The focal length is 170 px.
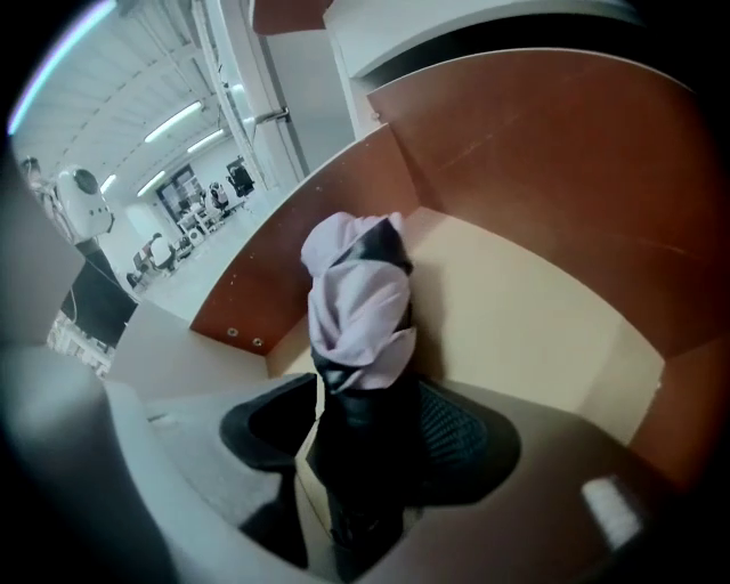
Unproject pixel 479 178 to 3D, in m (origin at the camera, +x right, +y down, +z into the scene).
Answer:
(0.080, -0.079, 0.095)

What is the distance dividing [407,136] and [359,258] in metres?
0.12

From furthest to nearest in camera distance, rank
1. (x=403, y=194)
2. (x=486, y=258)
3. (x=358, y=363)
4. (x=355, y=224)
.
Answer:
1. (x=403, y=194)
2. (x=486, y=258)
3. (x=355, y=224)
4. (x=358, y=363)

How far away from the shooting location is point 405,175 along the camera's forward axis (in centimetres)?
14.5

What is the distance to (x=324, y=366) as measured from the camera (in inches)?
3.09

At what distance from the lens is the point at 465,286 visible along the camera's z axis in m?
0.12

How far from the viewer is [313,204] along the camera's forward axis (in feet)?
0.41

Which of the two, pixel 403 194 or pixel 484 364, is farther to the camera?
pixel 403 194

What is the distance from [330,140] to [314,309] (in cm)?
35.0

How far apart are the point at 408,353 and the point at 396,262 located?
0.05 m

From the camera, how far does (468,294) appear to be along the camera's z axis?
0.12 meters

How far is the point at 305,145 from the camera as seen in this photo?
0.25m

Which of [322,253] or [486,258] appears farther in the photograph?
[486,258]

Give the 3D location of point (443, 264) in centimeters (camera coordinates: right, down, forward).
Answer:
(6.6, -2.3, 13.7)

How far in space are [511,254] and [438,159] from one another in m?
0.09

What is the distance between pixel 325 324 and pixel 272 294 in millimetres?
96

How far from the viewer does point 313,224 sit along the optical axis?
133mm

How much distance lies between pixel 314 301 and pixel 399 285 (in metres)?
0.04

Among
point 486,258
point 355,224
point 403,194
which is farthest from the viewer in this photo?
point 403,194

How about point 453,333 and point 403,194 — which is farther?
point 403,194

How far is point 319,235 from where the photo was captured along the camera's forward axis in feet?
0.31

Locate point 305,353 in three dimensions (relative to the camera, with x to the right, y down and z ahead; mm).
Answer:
(-57, 59, 155)

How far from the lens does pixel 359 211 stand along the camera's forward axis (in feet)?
0.48
